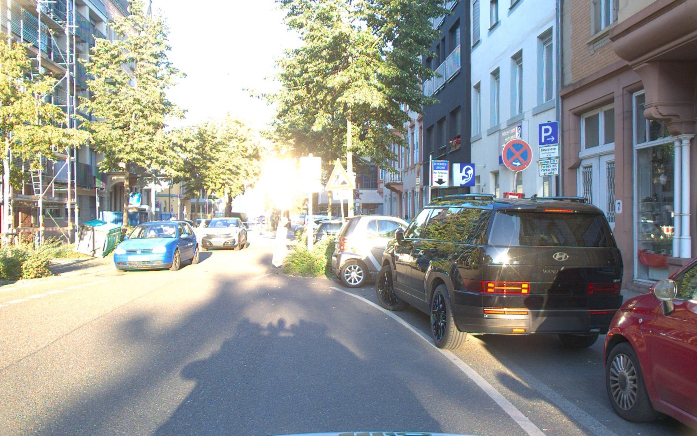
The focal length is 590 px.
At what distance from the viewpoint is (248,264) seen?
65.2 feet

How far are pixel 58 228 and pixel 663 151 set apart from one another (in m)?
30.2

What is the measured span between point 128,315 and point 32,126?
9.37m

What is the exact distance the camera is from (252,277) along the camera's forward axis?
49.9ft

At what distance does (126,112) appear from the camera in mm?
24526

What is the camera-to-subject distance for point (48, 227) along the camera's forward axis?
3076cm

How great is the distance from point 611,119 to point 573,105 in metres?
1.40

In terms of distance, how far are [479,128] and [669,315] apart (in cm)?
1969

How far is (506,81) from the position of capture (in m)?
19.5

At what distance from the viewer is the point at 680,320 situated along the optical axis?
3984 millimetres

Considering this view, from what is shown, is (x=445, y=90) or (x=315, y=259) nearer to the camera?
(x=315, y=259)

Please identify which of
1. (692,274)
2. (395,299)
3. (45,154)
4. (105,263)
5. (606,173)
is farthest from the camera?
(105,263)

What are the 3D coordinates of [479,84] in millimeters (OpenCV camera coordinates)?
(4845, -4799, 22666)

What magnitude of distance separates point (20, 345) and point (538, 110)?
14.0 metres

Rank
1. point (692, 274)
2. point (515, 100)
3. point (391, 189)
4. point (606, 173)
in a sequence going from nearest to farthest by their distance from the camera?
point (692, 274) → point (606, 173) → point (515, 100) → point (391, 189)

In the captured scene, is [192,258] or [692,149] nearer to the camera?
[692,149]

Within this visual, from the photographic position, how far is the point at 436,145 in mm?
28669

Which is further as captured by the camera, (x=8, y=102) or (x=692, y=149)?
(x=8, y=102)

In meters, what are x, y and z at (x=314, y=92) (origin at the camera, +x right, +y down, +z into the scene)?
(-1.30, -3.80, 19.26)

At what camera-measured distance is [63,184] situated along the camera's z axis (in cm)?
3131

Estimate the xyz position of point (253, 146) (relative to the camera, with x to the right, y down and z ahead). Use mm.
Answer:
(-11697, -7544, 67883)

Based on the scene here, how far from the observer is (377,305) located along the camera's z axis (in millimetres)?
10058

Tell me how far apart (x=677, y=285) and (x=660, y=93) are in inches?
270
